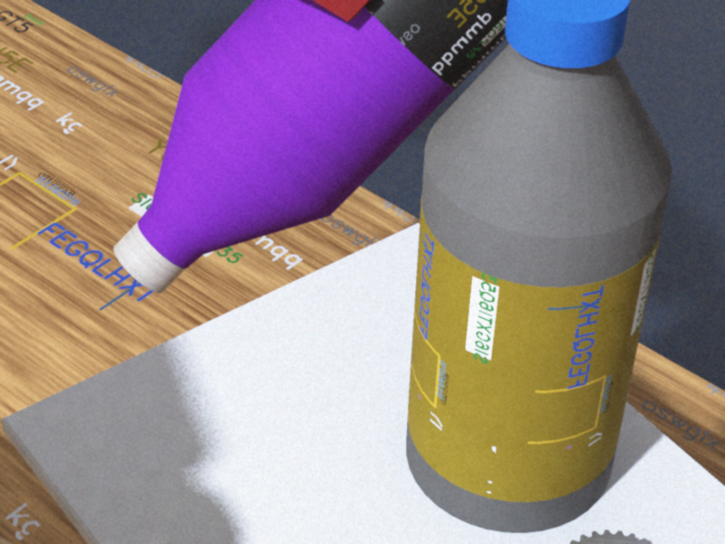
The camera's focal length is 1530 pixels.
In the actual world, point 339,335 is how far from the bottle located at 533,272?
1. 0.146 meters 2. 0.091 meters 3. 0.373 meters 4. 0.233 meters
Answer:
1
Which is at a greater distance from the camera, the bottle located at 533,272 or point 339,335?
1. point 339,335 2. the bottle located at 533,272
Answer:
1
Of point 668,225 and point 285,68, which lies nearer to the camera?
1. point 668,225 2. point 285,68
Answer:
2
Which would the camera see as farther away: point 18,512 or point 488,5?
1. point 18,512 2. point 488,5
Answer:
1
